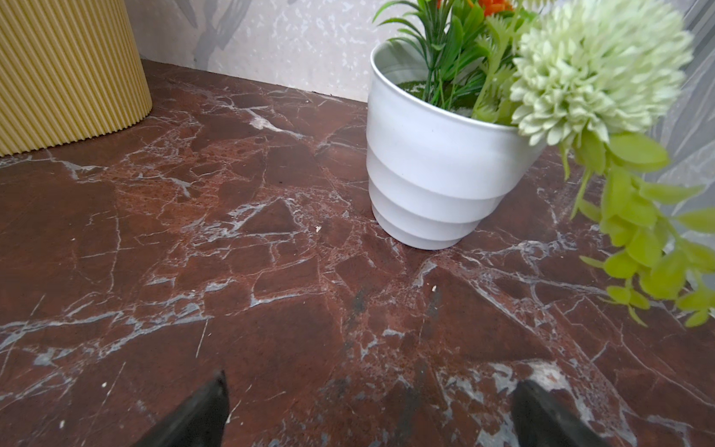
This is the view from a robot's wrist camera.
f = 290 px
i need the depth for the bin located at (x=44, y=56)
I need it in mm. Return JSON.
Answer:
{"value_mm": 234}
i need the depth for pixel (x=167, y=89)
I need it in mm. Return JSON.
Answer:
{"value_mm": 358}
i need the depth for the white flower pot located at (x=433, y=168)
I need it in mm. Return JSON.
Answer:
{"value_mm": 170}
i need the depth for pixel (x=449, y=442)
I need it in mm. Return JSON.
Answer:
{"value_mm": 151}
i need the depth for pixel (x=415, y=301)
I need it in mm. Return JSON.
Answer:
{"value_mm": 206}
i need the depth for pixel (x=564, y=438)
I need it in mm. Return JSON.
Answer:
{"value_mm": 67}
farther from camera: pixel (x=528, y=129) or pixel (x=91, y=232)? Return JSON.
Answer:
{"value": "pixel (x=91, y=232)"}
